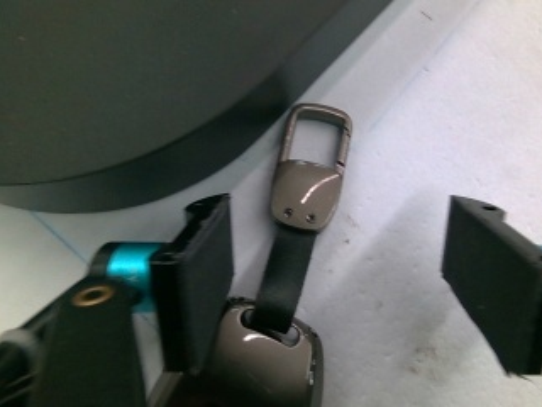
Query: Which one is more distant from the lens: the shiny metal clip at column 309, row 177 or the key fob at column 271, row 360?
Result: The shiny metal clip
Query: Which one is more distant from the lens: the spot at pixel column 505, row 358 or the tray wall at column 154, row 170?
Result: The tray wall at column 154, row 170
Query: Measure the spot at pixel column 378, row 226 to the spot at pixel column 468, row 46, straight line. I need it in cm.
Result: Approx. 7.9 centimeters
